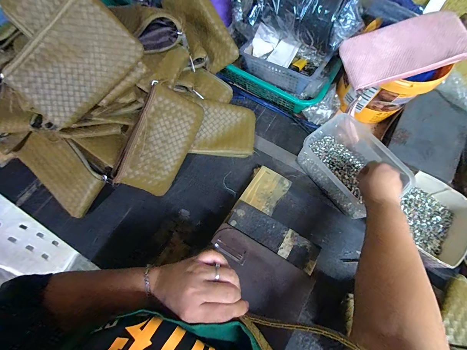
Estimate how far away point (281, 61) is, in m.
0.48
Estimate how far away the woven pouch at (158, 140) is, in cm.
43.9
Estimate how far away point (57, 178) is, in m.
0.44
